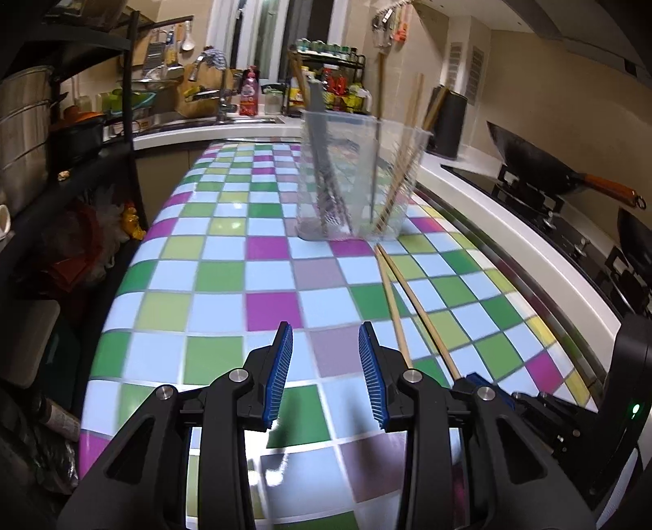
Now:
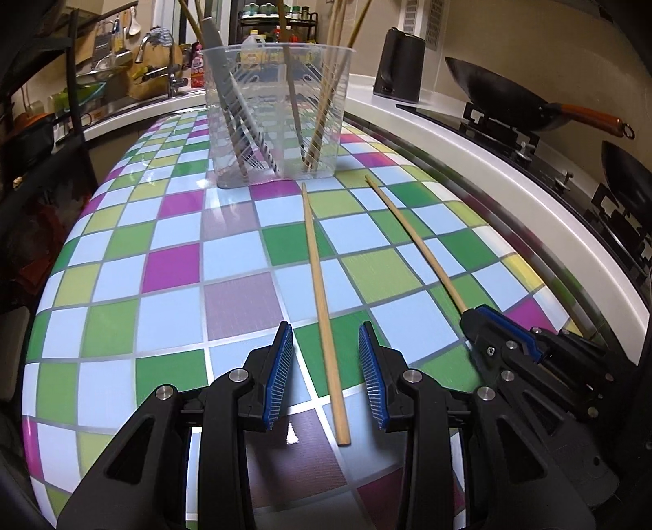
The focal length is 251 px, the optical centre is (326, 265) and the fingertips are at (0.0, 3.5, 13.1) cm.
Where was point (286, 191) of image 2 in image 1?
[360, 250]
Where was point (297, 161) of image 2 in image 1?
[366, 221]
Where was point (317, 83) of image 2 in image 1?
[394, 153]
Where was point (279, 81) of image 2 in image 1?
[364, 152]
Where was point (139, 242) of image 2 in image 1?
[232, 280]
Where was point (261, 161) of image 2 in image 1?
[339, 220]
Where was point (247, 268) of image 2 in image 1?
[344, 320]
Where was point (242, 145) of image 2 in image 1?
[328, 205]
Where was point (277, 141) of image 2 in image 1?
[352, 201]
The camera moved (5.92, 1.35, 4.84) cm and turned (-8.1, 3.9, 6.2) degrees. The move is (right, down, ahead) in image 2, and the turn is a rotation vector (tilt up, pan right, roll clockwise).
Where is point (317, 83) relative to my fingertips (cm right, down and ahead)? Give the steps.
Match in image 1: (394, 153)
Lens distortion: too large to triangulate
Estimated depth ≈ 20.2 cm
Right of the camera ≈ -0.9 cm
Down from the camera ≈ -18.1 cm
From the fingertips = (right, down, depth) - fingertips = (-0.9, -18.1, 20.2) - (0.0, 3.5, 13.1) = (-0.9, -21.6, 7.1) cm
Is that point where the fingertips would close? no
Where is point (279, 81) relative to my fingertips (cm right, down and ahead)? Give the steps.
Match in image 1: (364, 152)
Lens distortion: too large to triangulate
Estimated depth ≈ 19.0 cm
Right of the camera ≈ -4.5 cm
Down from the camera ≈ -17.5 cm
From the fingertips = (right, down, depth) - fingertips = (-4.5, -17.5, 19.0) - (0.0, 3.5, 13.1) = (-4.5, -21.0, 5.9) cm
Is that point where the fingertips would close? no
